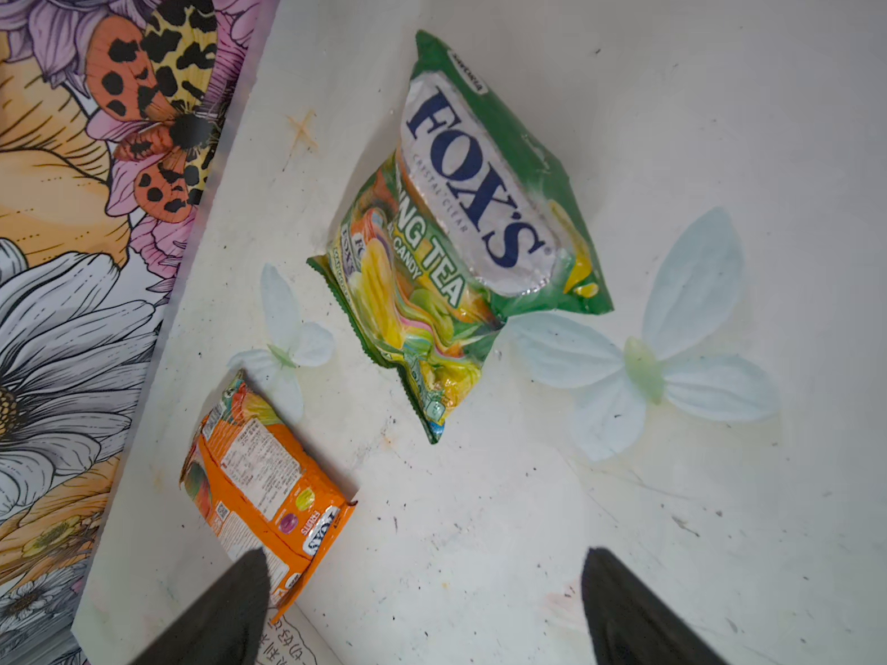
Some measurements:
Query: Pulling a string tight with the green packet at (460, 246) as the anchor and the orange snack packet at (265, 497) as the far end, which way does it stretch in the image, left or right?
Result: left
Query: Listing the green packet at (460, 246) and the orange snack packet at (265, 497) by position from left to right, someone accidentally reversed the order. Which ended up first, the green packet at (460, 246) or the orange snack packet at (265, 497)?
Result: the green packet
